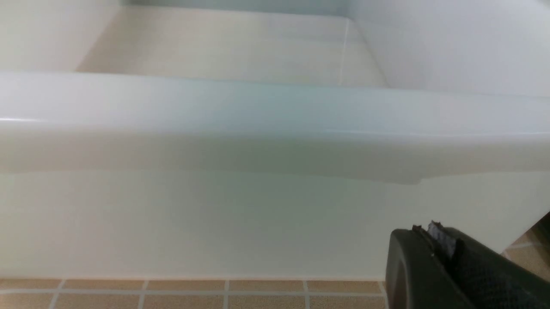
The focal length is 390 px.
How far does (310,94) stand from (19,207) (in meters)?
0.125

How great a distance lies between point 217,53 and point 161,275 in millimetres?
325

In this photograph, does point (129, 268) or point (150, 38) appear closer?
point (129, 268)

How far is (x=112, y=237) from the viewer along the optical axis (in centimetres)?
18.0

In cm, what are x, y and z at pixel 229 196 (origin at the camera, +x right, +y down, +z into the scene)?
(-1.9, 1.5, 15.4)

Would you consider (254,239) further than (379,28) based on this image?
No

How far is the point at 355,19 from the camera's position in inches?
22.61

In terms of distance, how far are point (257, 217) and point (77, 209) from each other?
7.3 cm

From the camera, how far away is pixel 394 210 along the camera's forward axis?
16.5 centimetres

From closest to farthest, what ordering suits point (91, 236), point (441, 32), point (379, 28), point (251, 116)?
point (251, 116) < point (91, 236) < point (441, 32) < point (379, 28)

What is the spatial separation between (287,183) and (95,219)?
0.085 meters

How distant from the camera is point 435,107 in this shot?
13.8 cm

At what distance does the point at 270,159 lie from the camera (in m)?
0.135

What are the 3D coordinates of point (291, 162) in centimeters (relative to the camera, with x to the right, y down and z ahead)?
(0.5, 0.1, 13.7)

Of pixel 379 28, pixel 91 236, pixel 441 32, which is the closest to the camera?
pixel 91 236

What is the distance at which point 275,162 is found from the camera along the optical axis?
136 mm

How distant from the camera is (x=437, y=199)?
15.9 centimetres

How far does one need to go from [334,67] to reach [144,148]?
375 millimetres

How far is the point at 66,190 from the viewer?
14.7 cm

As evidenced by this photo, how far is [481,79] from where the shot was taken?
0.288 meters

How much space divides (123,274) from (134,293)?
0.014 m

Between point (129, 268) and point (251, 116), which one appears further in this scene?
point (129, 268)

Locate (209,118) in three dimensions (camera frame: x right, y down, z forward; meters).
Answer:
(-0.022, -0.013, 0.125)
